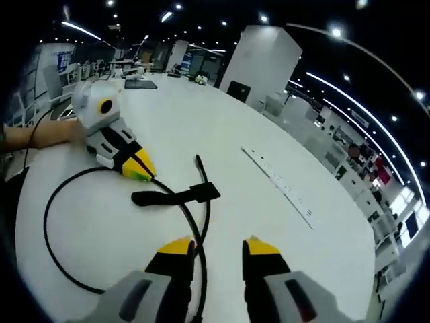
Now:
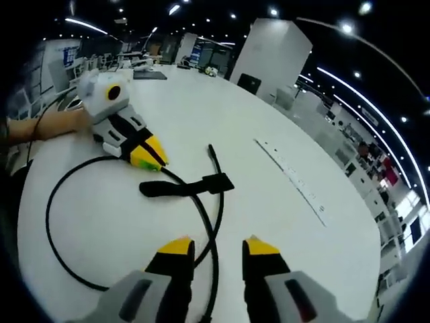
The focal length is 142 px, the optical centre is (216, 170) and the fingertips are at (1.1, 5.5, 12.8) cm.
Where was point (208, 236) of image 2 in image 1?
[197, 242]
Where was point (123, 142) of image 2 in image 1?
[115, 154]
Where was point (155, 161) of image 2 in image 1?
[145, 172]
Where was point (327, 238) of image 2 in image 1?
[316, 241]
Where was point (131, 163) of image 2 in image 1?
[123, 174]
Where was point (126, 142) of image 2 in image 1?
[118, 155]
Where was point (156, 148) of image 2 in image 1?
[146, 161]
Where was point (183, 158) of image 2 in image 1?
[173, 168]
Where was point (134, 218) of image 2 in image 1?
[127, 226]
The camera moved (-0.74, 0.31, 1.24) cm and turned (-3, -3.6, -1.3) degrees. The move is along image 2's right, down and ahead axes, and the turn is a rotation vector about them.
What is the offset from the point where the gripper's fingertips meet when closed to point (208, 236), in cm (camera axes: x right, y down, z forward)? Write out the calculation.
In image 1: (197, 242)
Lens distortion: small
Corrected for the turn = (197, 242) rotated by (3, 3.6, 1.3) degrees = (205, 232)
Parallax in y = 232 − 236 = -4 px, too small to triangulate
Depth ≈ 15.9 cm
Right of the camera ≈ -0.9 cm
Down from the camera ≈ 8.0 cm
From the fingertips = (right, down, depth) − fingertips = (-0.9, 8.0, 15.9) − (1.1, 5.5, 12.8) = (-2.0, 2.5, 3.1) cm
If I closed now, would that point be between the fingertips? no
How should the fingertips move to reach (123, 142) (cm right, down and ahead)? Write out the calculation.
In image 1: (115, 154)
Lens distortion: too large to triangulate
Depth ≈ 16.9 cm
Right of the camera ≈ -13.4 cm
Down from the camera ≈ -4.1 cm
From the fingertips = (right, down, depth) − fingertips = (-13.4, -4.1, 16.9) − (1.1, 5.5, 12.8) = (-14.5, -9.6, 4.1) cm
If I closed now, would that point be between the fingertips? no
